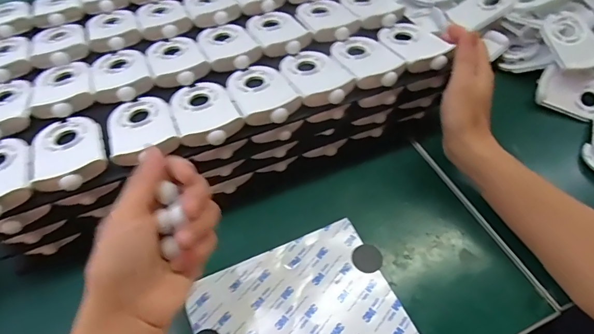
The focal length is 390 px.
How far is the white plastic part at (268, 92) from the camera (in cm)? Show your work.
Endpoints: (247, 68), (281, 122)
True size ~ 6.4 cm
Size in the image = sqrt((281 - 247)**2 + (122 - 68)**2) = 64 px
Depth = focal length * true size / size in the image = 390 * 6.4 / 64 = 39.0 cm
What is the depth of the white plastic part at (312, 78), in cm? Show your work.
Endpoints: (285, 76), (353, 76)
True size ~ 6.9 cm
Size in the image = 353 - 285 = 68 px
Depth = focal length * true size / size in the image = 390 * 6.9 / 68 = 39.6 cm
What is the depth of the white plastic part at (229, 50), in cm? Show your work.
Endpoints: (200, 47), (261, 47)
True size ~ 6.8 cm
Size in the image = 261 - 200 = 61 px
Depth = focal length * true size / size in the image = 390 * 6.8 / 61 = 43.5 cm
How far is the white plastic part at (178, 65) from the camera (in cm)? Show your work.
Endpoints: (149, 69), (204, 56)
True size ~ 6.1 cm
Size in the image = sqrt((204 - 149)**2 + (69 - 56)**2) = 57 px
Depth = focal length * true size / size in the image = 390 * 6.1 / 57 = 41.7 cm
